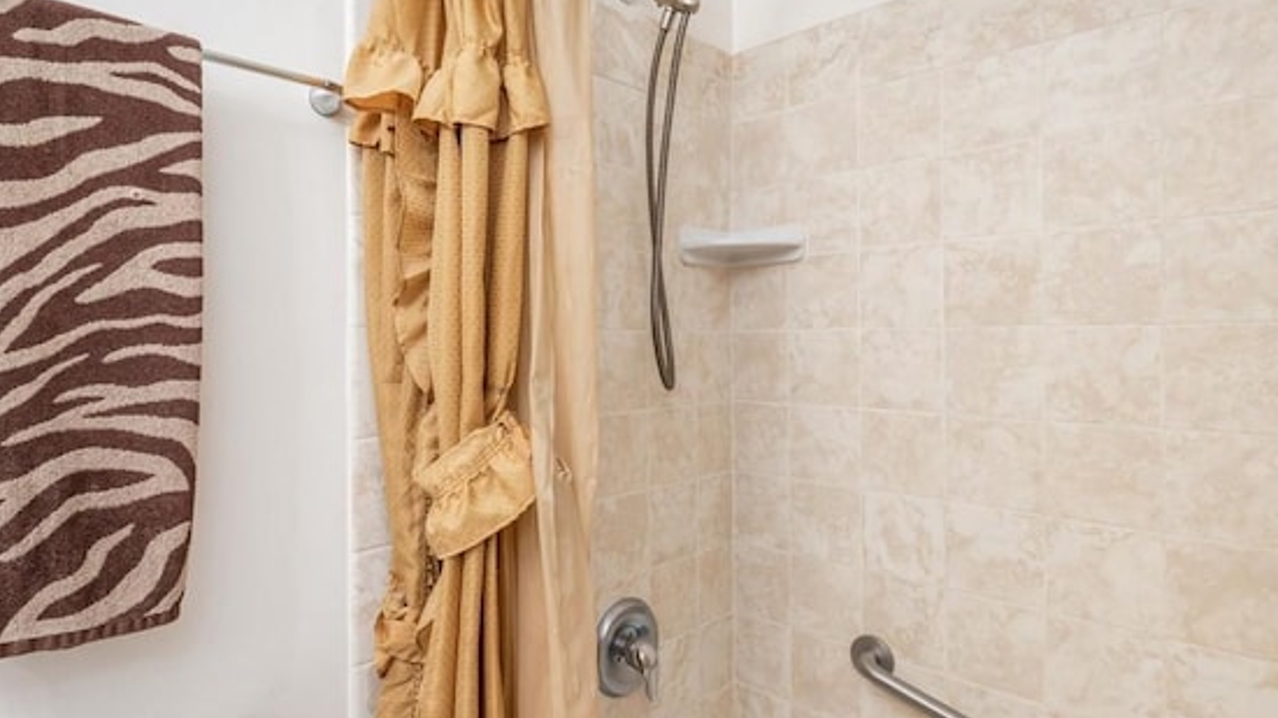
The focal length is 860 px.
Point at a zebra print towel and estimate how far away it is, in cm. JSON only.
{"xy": [36, 324], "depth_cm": 78.8}
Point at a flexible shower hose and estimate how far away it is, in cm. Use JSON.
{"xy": [661, 191], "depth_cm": 136.2}
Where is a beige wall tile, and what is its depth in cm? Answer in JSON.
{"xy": [1237, 377], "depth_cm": 105.8}
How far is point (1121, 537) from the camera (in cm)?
113.4
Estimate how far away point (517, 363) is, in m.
1.000
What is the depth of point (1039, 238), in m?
1.205
